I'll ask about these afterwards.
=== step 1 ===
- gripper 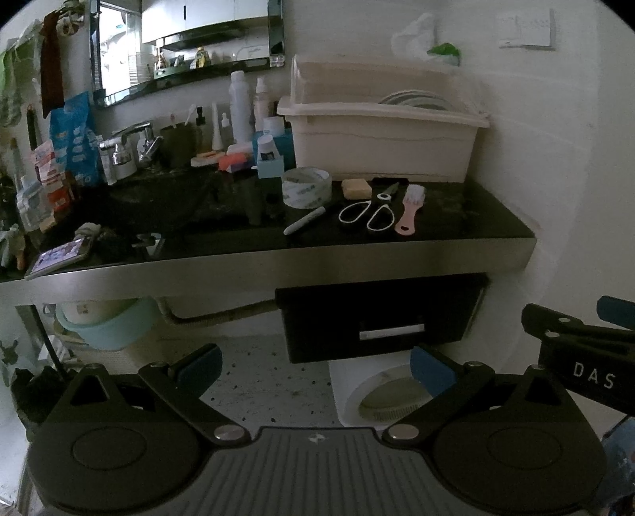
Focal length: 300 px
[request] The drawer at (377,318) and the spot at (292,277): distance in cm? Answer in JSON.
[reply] {"estimate_cm": 23.5}
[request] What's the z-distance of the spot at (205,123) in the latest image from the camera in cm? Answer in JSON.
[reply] {"estimate_cm": 66.5}
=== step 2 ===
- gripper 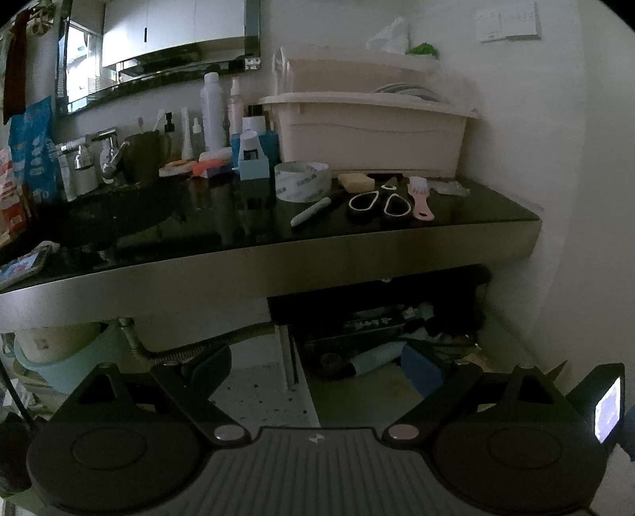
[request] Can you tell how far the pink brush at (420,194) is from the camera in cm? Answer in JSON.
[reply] {"estimate_cm": 41.4}
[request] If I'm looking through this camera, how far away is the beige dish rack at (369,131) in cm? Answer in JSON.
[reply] {"estimate_cm": 45.5}
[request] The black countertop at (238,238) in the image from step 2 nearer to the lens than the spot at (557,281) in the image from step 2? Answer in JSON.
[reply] {"estimate": true}
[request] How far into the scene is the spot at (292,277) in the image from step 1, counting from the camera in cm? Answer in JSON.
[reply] {"estimate_cm": 40.7}
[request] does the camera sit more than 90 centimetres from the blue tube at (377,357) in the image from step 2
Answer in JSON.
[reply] {"estimate": false}
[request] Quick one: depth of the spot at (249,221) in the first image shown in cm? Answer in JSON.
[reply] {"estimate_cm": 43.5}
